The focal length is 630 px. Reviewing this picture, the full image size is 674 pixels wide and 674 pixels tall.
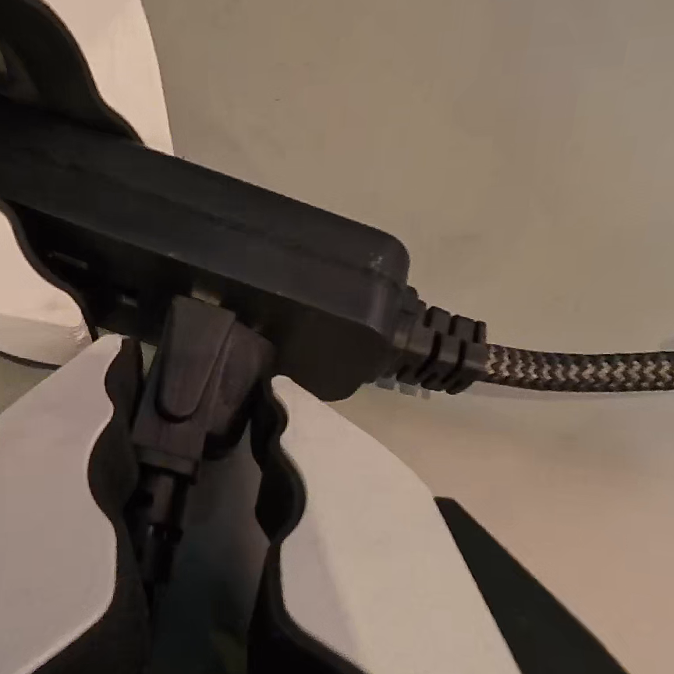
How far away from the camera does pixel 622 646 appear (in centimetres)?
15.8

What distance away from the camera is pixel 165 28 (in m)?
0.19

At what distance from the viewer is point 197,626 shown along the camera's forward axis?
0.417 feet

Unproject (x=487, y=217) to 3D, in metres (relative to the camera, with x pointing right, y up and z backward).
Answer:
(0.039, 0.032, -0.196)

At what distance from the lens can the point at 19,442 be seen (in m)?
0.09

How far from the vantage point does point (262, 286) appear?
0.399 feet

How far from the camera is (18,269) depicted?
111mm

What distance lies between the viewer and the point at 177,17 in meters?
0.19

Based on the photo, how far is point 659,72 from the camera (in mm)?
239

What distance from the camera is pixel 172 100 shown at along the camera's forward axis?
0.18 m
